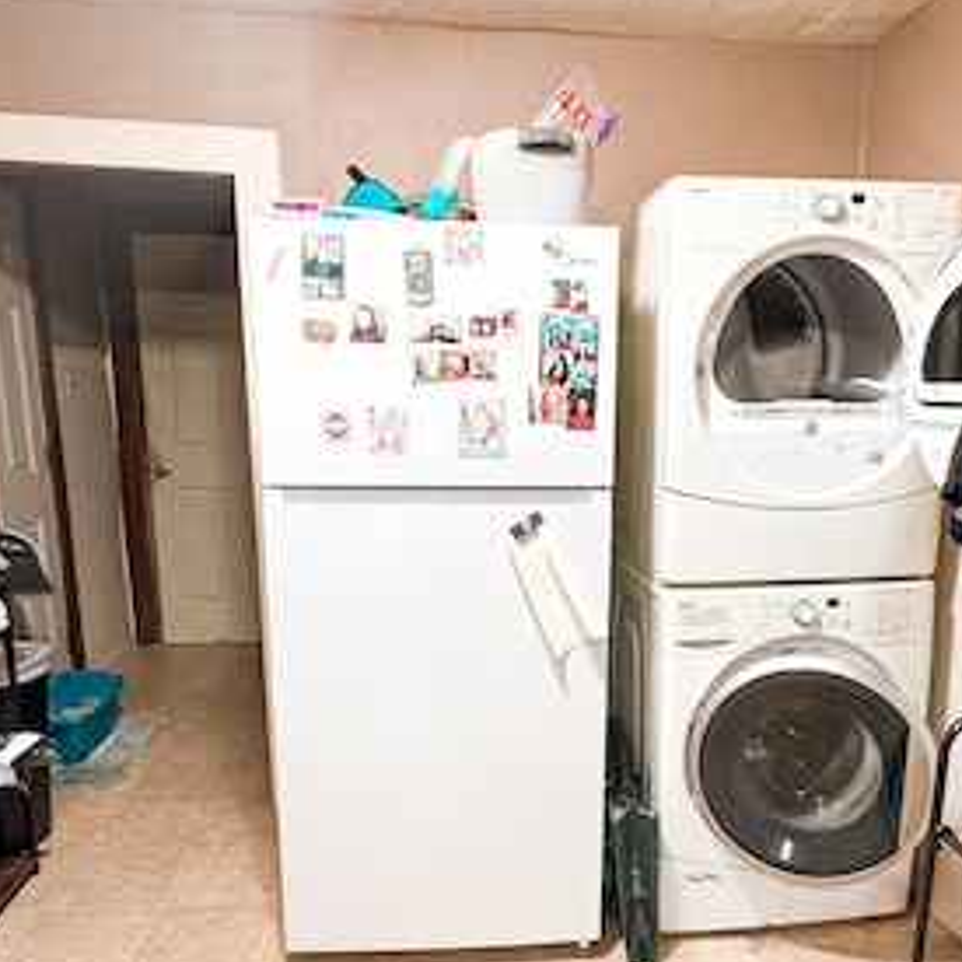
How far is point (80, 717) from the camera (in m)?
3.255
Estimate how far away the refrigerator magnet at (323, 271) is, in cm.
167.9
